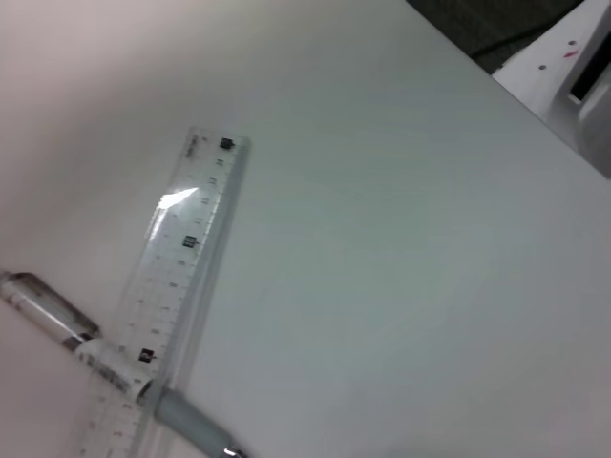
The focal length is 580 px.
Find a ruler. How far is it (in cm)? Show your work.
Pixel: (166, 293)
Edge pixels: (126, 287), (200, 315)
Apparent span = sqrt((200 - 126)^2 + (315 - 287)^2) = 79 px
True span ≈ 3.5 cm
Depth = focal length * true span / apparent span = 580 * 3.5 / 79 = 25.7 cm
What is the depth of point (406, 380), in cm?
23.2
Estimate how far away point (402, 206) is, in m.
0.253
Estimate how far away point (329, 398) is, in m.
0.233
